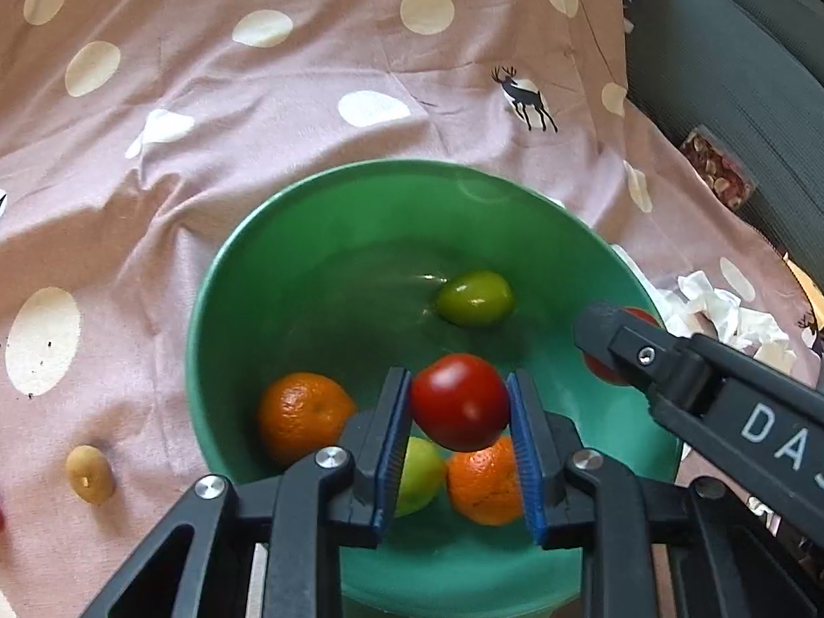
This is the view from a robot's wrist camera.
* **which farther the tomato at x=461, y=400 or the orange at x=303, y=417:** the orange
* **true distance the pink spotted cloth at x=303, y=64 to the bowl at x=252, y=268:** 30.5 centimetres
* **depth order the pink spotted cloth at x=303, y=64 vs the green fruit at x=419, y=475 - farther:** the pink spotted cloth
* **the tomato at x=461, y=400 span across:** 2.7 centimetres
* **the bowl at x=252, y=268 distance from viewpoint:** 15.3 centimetres
